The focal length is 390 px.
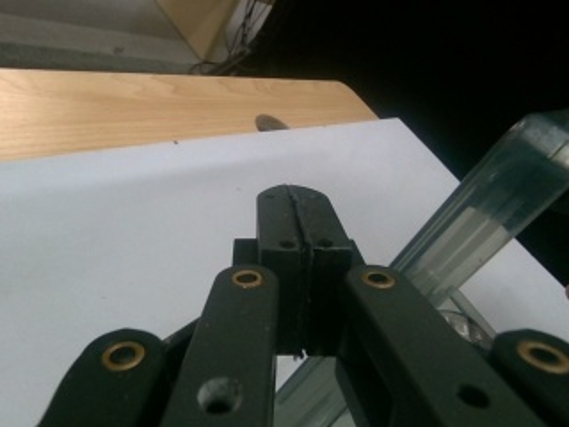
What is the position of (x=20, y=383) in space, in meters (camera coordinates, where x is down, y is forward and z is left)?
(0.065, 0.137, 0.100)

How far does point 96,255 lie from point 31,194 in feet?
0.15

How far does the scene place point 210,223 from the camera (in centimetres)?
24.3

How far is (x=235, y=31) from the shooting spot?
1.71m

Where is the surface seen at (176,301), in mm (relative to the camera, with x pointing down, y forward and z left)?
(46, 196, 56)

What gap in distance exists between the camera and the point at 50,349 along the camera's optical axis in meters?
0.15

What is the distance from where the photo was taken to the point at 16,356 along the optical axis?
0.14 m

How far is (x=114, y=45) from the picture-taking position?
152.4cm

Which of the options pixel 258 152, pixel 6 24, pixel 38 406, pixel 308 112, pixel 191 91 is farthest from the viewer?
pixel 6 24

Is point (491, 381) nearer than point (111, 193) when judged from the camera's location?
Yes

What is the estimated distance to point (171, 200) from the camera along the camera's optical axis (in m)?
0.24

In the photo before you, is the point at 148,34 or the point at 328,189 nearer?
the point at 328,189

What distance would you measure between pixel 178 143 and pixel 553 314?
42.6cm

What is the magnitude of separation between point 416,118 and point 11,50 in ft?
4.26

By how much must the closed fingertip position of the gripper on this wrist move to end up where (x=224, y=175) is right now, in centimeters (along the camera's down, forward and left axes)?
(-3.5, 16.6, 4.3)

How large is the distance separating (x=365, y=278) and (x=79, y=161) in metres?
0.20

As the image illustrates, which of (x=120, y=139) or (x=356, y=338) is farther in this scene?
(x=120, y=139)

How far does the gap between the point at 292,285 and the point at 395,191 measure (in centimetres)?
35.5

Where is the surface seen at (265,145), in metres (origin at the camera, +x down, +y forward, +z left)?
(-0.060, 0.336, 0.017)

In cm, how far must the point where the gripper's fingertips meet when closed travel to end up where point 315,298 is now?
3.3

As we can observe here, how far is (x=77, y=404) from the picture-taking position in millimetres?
47

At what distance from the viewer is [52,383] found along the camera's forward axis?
5.63 inches

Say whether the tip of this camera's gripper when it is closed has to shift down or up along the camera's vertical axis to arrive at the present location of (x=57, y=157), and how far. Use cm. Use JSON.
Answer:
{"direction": "up", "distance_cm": 3.9}

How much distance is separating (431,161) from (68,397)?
0.54 meters

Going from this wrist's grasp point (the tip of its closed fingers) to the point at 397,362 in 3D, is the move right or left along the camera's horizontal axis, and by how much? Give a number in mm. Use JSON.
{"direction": "right", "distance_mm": 17}

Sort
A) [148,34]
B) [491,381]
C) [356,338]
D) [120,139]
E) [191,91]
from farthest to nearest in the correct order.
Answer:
[148,34] > [191,91] > [120,139] > [356,338] > [491,381]

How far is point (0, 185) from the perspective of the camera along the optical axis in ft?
0.59
